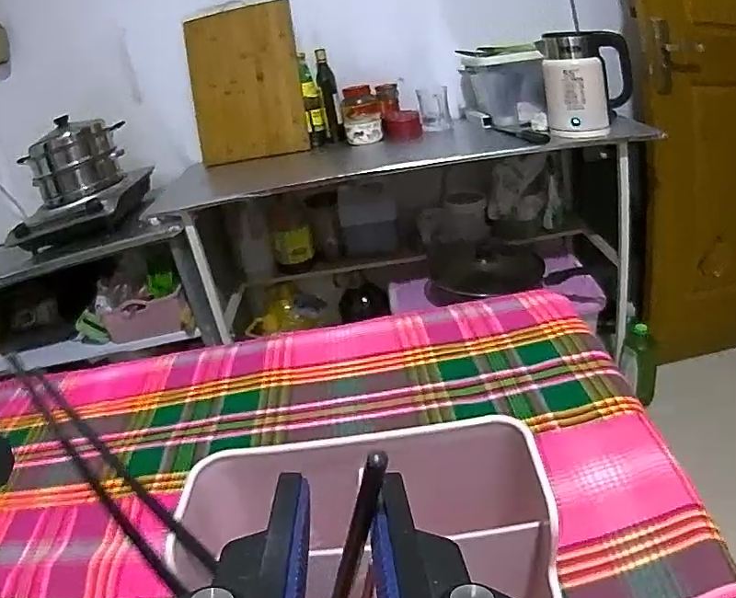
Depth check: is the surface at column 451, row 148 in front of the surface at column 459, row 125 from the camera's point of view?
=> Yes
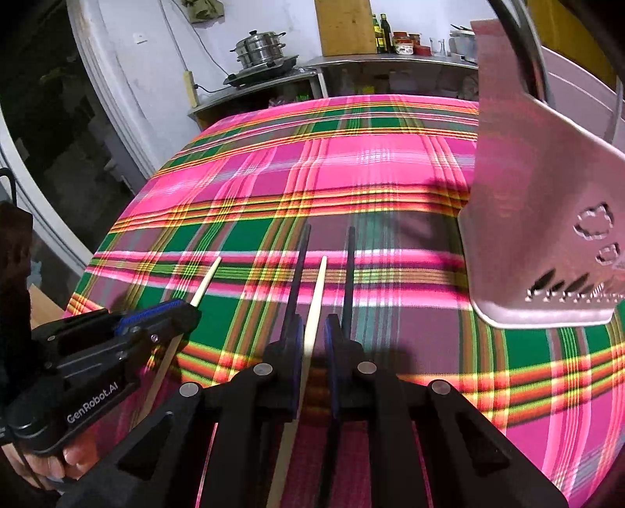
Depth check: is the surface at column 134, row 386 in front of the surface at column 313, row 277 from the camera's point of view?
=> Yes
